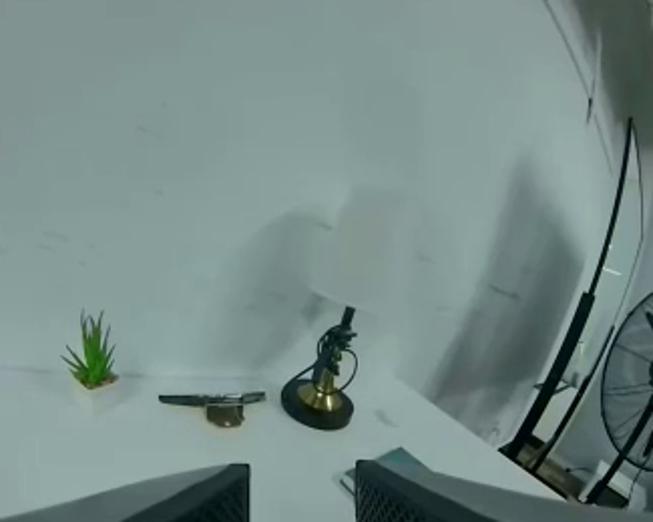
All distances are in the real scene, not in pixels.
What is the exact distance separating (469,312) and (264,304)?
693 mm

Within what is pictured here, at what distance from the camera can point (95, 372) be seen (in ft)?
0.98

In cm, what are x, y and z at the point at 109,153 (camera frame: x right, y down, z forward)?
(-28.2, -15.1, 34.4)

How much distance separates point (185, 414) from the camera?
0.37 m

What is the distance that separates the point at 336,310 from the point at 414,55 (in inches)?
21.97

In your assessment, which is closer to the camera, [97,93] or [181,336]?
[97,93]

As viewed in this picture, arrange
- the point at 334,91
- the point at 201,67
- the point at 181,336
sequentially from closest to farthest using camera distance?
the point at 201,67 < the point at 181,336 < the point at 334,91

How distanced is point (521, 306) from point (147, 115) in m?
1.37

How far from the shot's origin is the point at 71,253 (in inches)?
13.26

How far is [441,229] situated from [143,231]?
641 millimetres

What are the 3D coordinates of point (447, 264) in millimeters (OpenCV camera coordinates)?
(319, 3, 782)

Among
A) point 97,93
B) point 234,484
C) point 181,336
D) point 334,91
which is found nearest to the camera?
point 234,484

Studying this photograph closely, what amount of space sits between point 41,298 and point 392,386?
0.72m

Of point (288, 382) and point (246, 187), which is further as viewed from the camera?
point (288, 382)

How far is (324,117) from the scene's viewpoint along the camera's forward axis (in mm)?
503

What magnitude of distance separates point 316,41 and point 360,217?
1.037 feet

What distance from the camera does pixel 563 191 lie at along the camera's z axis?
1.17 metres

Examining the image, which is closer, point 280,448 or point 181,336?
point 280,448

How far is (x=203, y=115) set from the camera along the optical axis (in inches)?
15.78

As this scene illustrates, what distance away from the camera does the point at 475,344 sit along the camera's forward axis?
0.99m

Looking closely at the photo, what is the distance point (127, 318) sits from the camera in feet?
1.29

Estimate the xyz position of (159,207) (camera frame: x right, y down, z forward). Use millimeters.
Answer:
(-233, -80, 395)

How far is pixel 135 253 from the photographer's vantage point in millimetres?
388
